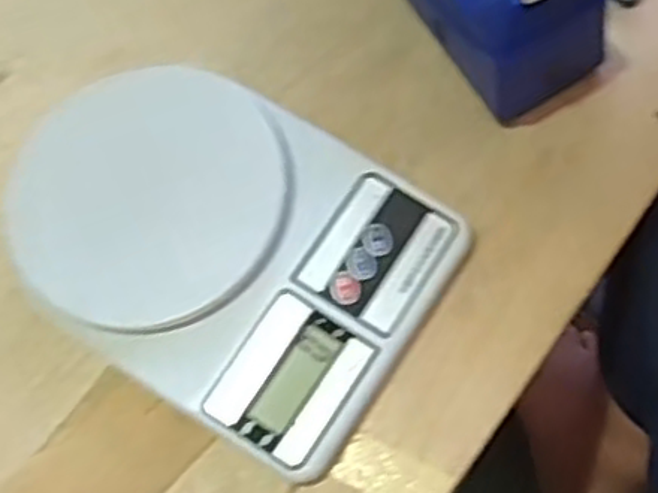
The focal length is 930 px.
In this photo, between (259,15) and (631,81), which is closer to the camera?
(631,81)

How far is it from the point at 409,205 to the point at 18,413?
221 millimetres

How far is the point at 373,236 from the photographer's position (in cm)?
46.4

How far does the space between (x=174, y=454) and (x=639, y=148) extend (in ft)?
0.930

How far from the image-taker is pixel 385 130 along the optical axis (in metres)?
0.509

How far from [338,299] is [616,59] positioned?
20.3 centimetres

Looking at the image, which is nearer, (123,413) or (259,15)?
(123,413)

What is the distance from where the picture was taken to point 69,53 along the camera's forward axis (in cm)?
56.0

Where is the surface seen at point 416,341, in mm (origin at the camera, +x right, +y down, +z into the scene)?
(45, 47, 461)

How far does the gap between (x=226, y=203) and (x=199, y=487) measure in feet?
0.451

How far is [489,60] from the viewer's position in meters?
0.448

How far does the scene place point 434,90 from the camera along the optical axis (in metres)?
0.507

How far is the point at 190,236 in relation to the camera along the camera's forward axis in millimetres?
470

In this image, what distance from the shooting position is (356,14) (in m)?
0.526

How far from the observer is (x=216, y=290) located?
0.464 m

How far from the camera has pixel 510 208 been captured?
47.7 cm

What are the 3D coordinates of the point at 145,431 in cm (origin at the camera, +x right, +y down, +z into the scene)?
(-8.7, 9.1, 47.7)

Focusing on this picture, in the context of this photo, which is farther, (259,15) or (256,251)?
(259,15)

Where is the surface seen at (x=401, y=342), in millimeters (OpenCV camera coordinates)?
(37, 47, 454)

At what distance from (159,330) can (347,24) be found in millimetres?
200

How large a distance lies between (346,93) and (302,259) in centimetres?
10.8
